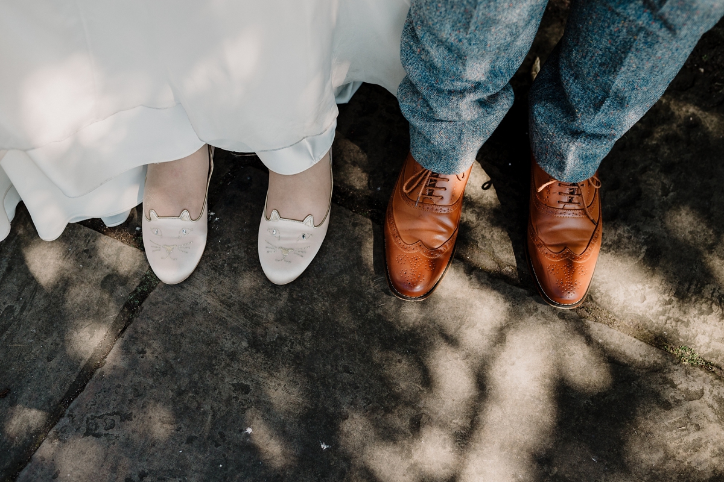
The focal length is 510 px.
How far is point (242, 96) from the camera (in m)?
0.539
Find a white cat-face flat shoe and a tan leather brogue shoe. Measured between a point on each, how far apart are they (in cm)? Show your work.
White cat-face flat shoe: at (176, 240), depth ≈ 72.9 cm
Tan leather brogue shoe: at (563, 237), depth ≈ 69.7 cm
Offset across the image ≈ 54.0 cm
Depth offset = 72.9 - 69.7 = 3.2 cm
Distance = √(offset across the image² + depth offset²) = √(54.0² + 3.2²) = 54.1 cm
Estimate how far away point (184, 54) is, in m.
0.512
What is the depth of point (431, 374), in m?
0.706
